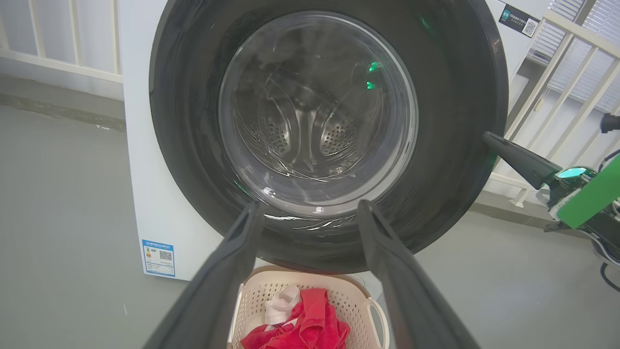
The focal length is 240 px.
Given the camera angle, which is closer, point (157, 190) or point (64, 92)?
point (157, 190)

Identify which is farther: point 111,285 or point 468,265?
point 468,265

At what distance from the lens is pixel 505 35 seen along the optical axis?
0.34 meters

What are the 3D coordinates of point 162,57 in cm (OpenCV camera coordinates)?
(-20.3, -17.8, 31.0)

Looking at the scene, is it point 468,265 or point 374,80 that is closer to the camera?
point 374,80

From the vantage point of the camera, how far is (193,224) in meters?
0.49

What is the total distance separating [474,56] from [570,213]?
209mm

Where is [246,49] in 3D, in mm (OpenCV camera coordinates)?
(-99, -209, 351)

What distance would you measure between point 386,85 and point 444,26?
0.353 ft

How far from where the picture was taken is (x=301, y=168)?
472 millimetres

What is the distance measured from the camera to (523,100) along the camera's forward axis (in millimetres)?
1357

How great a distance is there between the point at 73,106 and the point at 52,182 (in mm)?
600

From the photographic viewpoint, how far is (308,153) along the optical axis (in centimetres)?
46.0

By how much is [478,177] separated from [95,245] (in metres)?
0.89

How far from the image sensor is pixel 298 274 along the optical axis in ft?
1.80

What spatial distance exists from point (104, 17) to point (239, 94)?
130.9cm

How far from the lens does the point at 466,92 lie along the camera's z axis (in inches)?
12.43

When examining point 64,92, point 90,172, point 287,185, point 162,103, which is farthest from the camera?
point 64,92

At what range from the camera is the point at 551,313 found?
0.85 metres

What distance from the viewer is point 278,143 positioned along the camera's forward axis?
0.45 m

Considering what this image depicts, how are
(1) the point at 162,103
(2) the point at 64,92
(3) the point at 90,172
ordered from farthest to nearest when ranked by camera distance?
(2) the point at 64,92 > (3) the point at 90,172 > (1) the point at 162,103

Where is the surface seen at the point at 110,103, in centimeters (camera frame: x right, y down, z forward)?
(-111.1, -47.0, 125.1)

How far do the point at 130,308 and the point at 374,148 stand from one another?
0.63m
